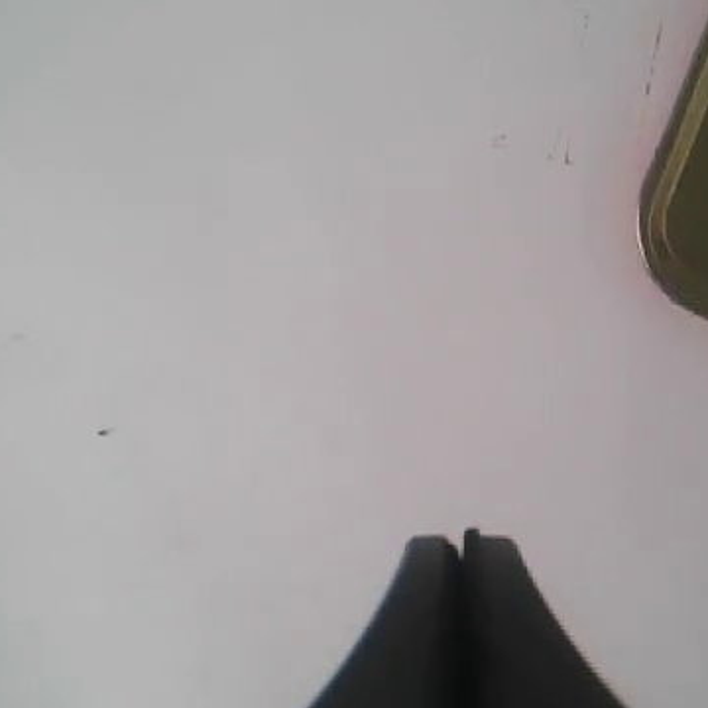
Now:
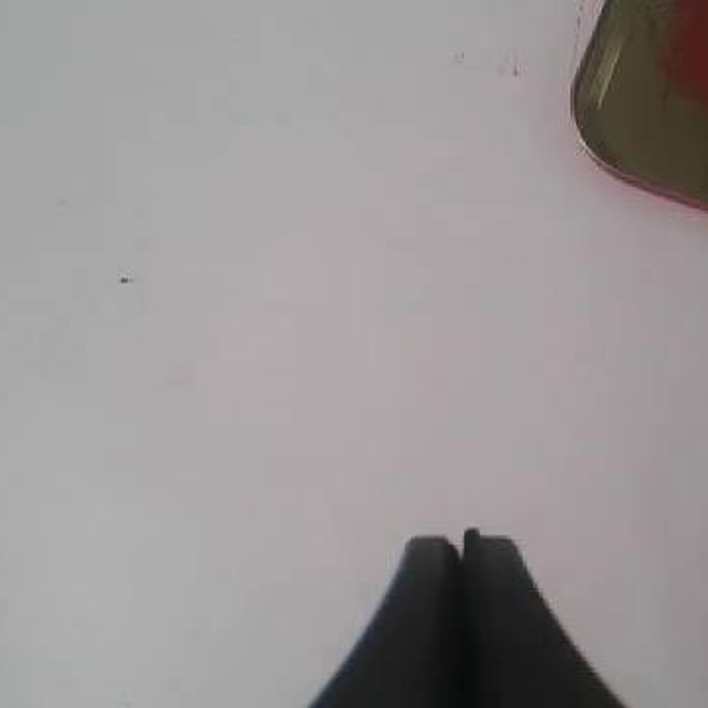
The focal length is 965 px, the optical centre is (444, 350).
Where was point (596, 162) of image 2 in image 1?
[658, 281]
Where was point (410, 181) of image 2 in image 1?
[445, 301]
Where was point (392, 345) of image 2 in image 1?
[428, 495]
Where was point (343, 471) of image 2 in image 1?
hidden
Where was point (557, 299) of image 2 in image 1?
[610, 439]
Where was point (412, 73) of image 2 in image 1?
[446, 161]
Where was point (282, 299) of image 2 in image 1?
[303, 447]
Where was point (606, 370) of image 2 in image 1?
[661, 518]
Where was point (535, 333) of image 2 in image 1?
[586, 478]
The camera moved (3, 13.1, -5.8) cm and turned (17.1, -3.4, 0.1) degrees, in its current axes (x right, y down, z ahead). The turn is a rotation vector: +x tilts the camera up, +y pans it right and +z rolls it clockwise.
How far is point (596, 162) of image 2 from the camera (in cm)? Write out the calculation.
Match in image 1: (658, 281)
Lens distortion: small
Without the rotation = (658, 281) rotated by (-17.1, 3.4, -0.1) degrees = (725, 574)
Parallax in y = 574 - 162 = 412 px
Pixels from centre = 574 - 350 = 224 px
Depth = (focal length * move down - pixels from centre * move ahead) / parallax = (965 * 13.1 - 224 * (-5.8)) / 412 = (12641.5 - (-1299.2)) / 412 = 13940.7 / 412 = 33.8 cm
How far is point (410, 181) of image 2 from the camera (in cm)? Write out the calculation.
Match in image 1: (445, 301)
Lens distortion: small
Without the rotation = (445, 301) rotated by (-17.1, 3.4, -0.1) degrees = (504, 594)
Parallax in y = 594 - 181 = 413 px
Pixels from centre = 594 - 350 = 244 px
Depth = (focal length * move down - pixels from centre * move ahead) / parallax = (965 * 13.1 - 244 * (-5.8)) / 413 = (12641.5 - (-1415.2)) / 413 = 14056.7 / 413 = 34.0 cm
